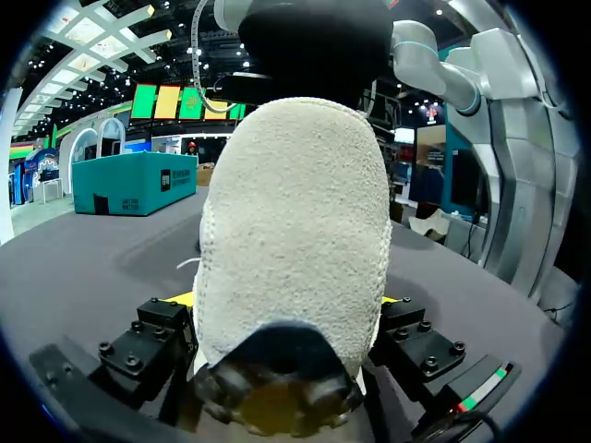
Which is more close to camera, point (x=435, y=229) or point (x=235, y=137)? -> Point (x=235, y=137) sits closer.
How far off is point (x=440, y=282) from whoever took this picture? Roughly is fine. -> It's about 18 cm away.
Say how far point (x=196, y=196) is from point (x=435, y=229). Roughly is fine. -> Close to 216 cm.
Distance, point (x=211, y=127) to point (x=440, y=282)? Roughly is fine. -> My estimate is 552 cm.
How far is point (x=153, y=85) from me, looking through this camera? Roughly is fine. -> Its depth is about 339 cm.
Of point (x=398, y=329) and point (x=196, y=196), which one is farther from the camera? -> Farther: point (x=196, y=196)
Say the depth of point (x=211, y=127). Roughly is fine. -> Estimated at 451 cm.
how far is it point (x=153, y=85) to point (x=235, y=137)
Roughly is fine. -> It comes to 618 cm.
